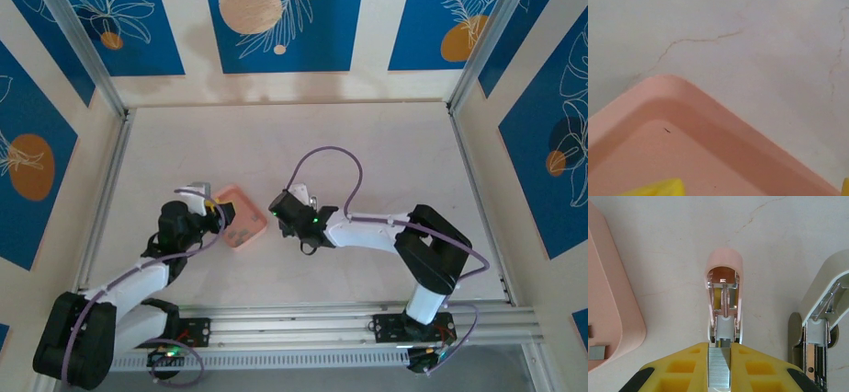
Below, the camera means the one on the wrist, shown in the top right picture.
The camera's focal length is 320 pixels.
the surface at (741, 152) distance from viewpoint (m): 0.205
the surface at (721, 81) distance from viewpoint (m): 0.264
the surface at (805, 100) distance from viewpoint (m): 0.279
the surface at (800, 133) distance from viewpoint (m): 0.256
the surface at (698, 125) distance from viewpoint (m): 0.213
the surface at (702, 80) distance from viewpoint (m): 0.259
